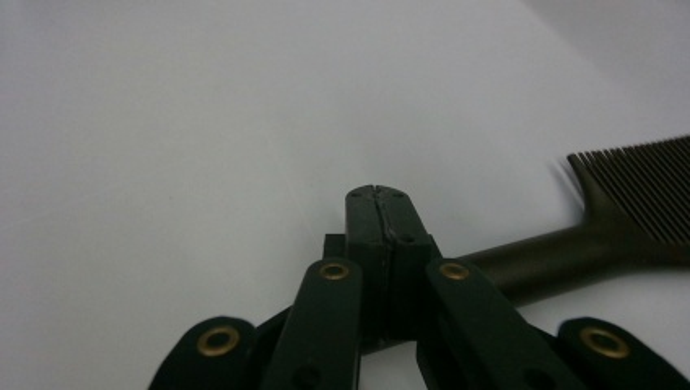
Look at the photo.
The comb near column 619, row 221 has a depth from the camera of 10.0 cm.
The spot at pixel column 562, row 155 has a depth from the camera of 14.0 cm.
The comb near column 619, row 221 lies at a distance from the spot at pixel column 479, row 239 of about 4.0 cm.
Comparing how far the spot at pixel column 459, row 182 and the spot at pixel column 238, row 56 are from the camera, the nearer is the spot at pixel column 459, row 182.
From the viewpoint of this photo, the spot at pixel column 479, row 239 is 12.5 cm away.
